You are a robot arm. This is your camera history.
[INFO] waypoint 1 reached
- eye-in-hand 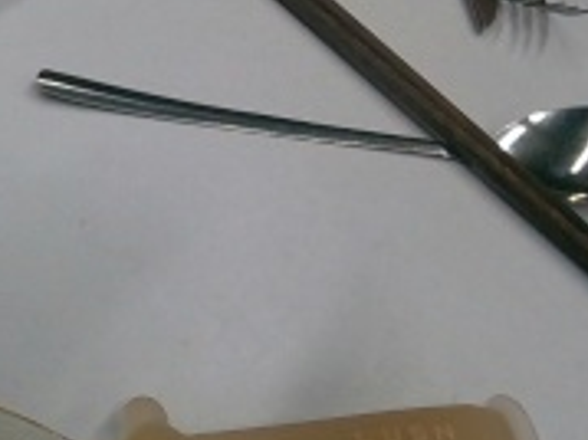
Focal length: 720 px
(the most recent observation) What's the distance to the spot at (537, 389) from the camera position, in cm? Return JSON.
{"value_cm": 17.8}
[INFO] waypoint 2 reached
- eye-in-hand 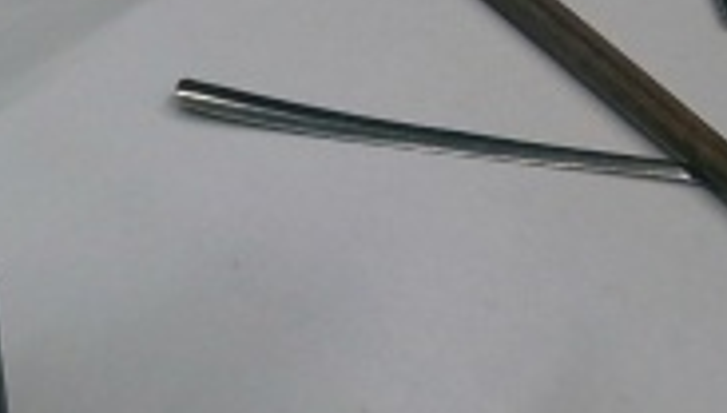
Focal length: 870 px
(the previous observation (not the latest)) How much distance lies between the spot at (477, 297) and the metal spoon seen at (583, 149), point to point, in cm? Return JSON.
{"value_cm": 6.2}
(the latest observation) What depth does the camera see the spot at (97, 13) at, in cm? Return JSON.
{"value_cm": 21.8}
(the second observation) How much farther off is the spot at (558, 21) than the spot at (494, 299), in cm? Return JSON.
{"value_cm": 6.1}
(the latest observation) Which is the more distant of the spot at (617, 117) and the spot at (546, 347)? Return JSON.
{"value": "spot at (617, 117)"}
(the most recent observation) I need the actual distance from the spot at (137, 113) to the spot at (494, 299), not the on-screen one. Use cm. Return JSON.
{"value_cm": 9.0}
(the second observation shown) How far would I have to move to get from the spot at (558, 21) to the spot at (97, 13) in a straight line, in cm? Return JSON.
{"value_cm": 12.0}
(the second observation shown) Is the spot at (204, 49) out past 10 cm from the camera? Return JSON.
{"value": true}
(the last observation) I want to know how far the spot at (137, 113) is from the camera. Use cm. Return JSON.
{"value_cm": 19.5}
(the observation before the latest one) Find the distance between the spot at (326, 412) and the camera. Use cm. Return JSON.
{"value_cm": 15.8}
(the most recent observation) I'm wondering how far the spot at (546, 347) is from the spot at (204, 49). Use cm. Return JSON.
{"value_cm": 11.0}
